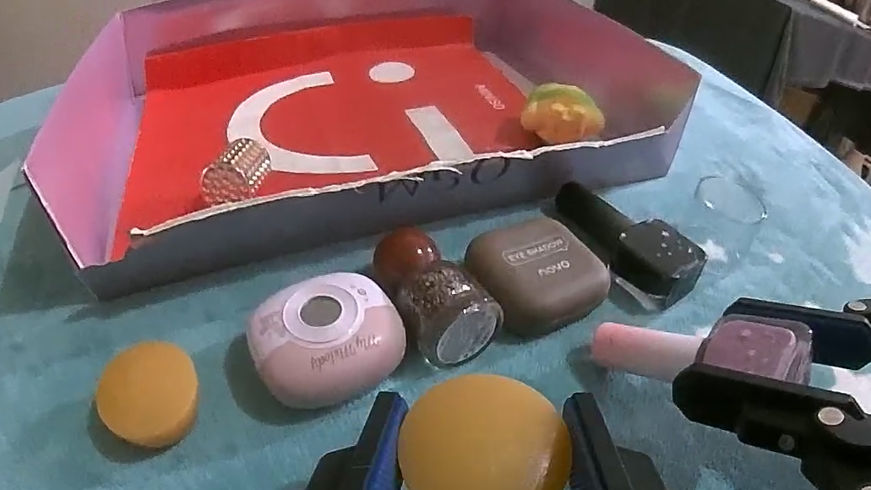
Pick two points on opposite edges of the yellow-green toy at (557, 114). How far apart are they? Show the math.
Physical span ≈ 4.5 cm
Opposite edges: (521, 114), (602, 114)
Span in pixels = 602 − 521 = 81 px
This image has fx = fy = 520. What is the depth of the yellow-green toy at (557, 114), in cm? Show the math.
Distance = focal length × physical span ÷ span in pixels = 520 × 4.5 ÷ 81 = 28.9 cm
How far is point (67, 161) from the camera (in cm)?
16.3
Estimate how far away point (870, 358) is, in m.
0.132
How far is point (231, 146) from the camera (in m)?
0.211
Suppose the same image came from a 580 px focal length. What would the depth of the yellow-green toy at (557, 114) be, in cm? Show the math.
Distance = focal length × physical span ÷ span in pixels = 580 × 4.5 ÷ 81 = 32.2 cm
